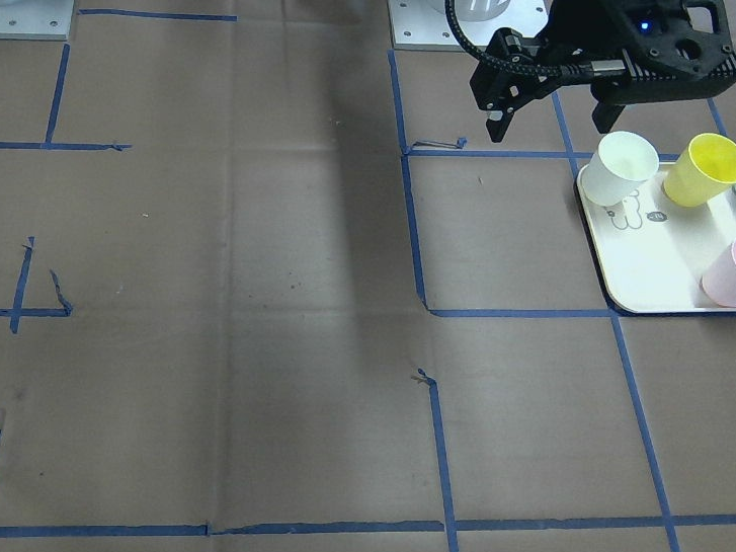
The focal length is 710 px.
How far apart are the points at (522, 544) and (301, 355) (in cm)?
30.6
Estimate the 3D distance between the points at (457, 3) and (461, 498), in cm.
70.8
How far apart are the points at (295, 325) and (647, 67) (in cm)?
53.7
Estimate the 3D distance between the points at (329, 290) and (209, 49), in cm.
41.8
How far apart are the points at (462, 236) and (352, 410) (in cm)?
27.4
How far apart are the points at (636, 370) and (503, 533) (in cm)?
25.8
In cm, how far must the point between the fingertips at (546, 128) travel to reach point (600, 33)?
13.7
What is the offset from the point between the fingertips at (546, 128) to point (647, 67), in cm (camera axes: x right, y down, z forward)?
-0.8, -1.5, -17.9
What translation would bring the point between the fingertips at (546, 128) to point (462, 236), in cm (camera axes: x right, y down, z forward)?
1.5, 10.3, 33.6
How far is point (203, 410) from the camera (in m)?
0.798
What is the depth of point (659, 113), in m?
1.037
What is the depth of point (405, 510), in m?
0.750
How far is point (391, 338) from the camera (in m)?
0.847
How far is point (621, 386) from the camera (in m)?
0.832
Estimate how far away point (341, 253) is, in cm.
89.8
